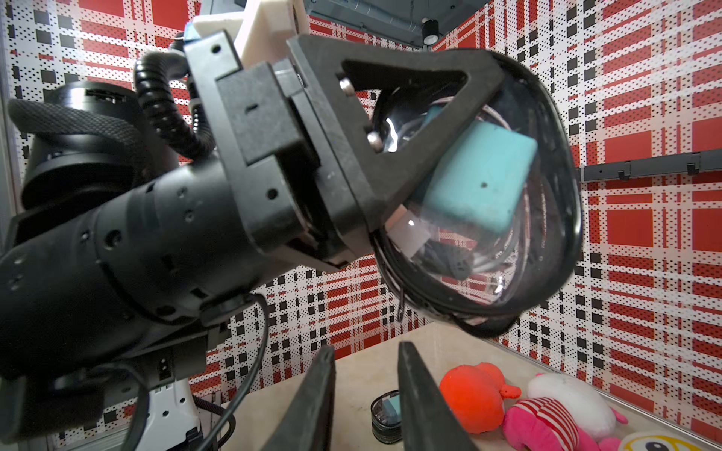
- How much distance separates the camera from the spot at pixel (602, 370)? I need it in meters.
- About 0.590 m.
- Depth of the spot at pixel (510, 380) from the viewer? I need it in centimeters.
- I'd say 61.2 cm.
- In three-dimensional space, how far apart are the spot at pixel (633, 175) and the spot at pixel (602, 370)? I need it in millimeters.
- 424 mm or so.
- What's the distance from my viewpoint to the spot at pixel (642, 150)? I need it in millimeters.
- Somewhere near 489 mm.
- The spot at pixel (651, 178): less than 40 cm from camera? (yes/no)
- no
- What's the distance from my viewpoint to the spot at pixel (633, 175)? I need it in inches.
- It's roughly 18.8 in from the lens.
